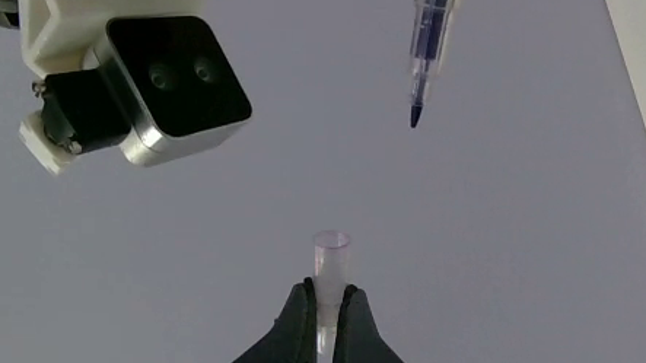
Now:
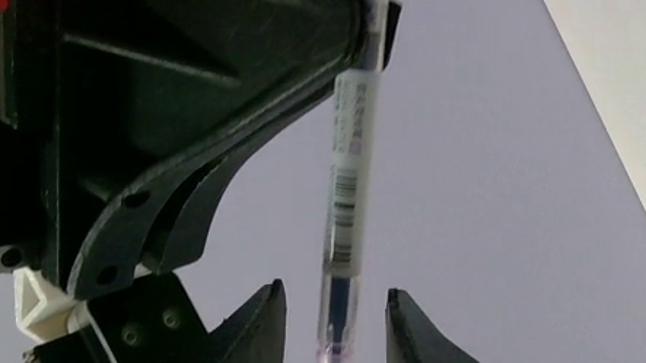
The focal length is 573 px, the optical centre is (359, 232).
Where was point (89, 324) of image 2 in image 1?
moved
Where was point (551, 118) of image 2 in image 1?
[563, 26]
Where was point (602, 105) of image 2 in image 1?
[619, 15]
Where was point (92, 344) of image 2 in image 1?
moved
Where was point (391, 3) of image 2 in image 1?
moved
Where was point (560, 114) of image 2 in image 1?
[572, 22]
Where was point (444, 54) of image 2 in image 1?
out of view
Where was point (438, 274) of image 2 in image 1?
[426, 180]
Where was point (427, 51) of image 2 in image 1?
out of view
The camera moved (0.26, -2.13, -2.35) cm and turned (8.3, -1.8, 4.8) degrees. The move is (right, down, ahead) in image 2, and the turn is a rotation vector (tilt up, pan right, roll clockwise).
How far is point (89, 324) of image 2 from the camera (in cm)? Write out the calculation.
In image 1: it moved, so can't triangulate
Estimated depth ~ 20.4 cm
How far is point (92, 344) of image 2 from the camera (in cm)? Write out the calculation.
In image 1: it moved, so can't triangulate
Estimated depth ~ 20.5 cm
